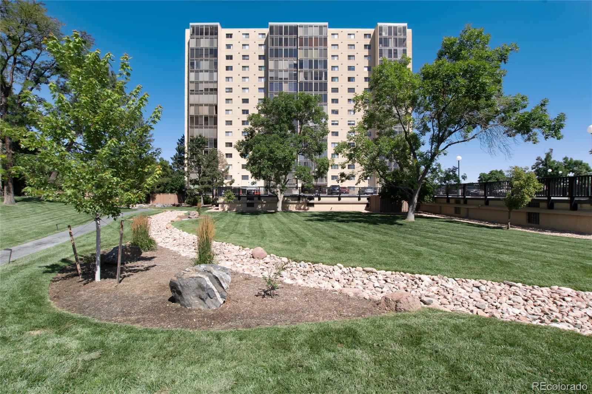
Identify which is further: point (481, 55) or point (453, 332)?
point (481, 55)

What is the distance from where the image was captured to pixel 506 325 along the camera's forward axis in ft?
13.7

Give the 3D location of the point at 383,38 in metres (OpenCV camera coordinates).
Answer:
(15.86, -28.54, 50.34)

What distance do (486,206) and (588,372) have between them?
1734 cm

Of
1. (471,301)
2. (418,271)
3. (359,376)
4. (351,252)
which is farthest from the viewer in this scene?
(351,252)

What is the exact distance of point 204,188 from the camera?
35.8m

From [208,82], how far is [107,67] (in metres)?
51.2

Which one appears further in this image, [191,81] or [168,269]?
[191,81]

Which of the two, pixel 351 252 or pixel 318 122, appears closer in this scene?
pixel 351 252

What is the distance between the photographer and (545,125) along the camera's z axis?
47.2 ft

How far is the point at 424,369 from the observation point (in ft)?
10.2

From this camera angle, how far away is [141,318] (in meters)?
4.59

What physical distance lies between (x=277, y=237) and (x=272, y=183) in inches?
978

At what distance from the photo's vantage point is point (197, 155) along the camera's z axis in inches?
1481

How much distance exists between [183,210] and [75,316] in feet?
88.8

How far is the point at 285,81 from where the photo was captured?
49.9m

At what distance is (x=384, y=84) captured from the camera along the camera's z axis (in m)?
16.7

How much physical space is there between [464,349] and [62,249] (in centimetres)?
1192

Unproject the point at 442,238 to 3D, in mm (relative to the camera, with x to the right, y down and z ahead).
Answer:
(5986, 1683, 11383)

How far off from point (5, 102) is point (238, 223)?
2498cm

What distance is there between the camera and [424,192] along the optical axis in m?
22.8

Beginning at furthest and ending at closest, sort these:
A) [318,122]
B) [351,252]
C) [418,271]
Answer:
[318,122]
[351,252]
[418,271]

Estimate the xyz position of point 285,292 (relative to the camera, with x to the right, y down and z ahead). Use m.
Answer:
(-0.21, 2.00, 5.86)
